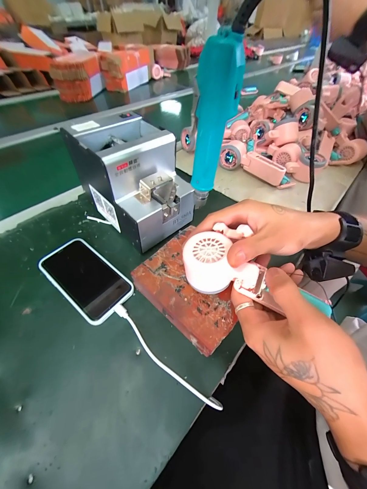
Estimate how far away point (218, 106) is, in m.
0.231
